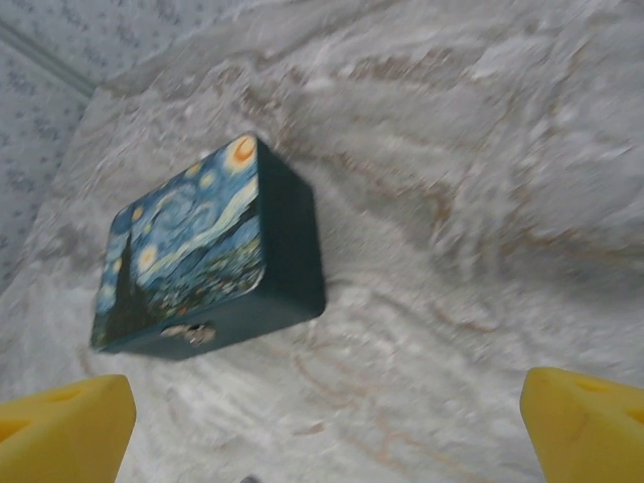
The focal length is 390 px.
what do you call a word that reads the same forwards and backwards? it's called a palindrome.
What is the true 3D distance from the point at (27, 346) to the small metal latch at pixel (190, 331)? 0.388 m or so.
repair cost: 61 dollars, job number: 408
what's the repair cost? 61 dollars
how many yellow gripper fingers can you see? two
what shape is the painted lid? rectangular with rounded corners
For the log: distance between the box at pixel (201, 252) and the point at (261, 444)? 0.139 m or so.
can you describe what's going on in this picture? a dark teal box with a swirly night sky painting on its lid sits on a grey and beige marbled surface. two yellow gripper fingers poke in at the bottom corners, and there's some pale patterned material in the top left.
